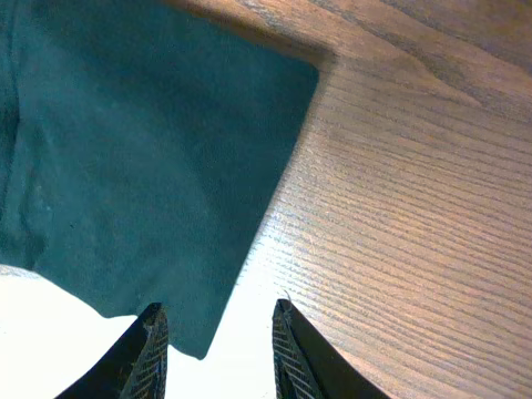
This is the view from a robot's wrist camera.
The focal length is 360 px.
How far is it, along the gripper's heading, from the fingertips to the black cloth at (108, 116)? approximately 13.7 centimetres
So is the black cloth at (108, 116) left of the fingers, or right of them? left
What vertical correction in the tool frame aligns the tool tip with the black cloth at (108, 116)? up 2.7 centimetres
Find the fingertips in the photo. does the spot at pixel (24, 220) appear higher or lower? higher
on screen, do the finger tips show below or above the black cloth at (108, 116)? below
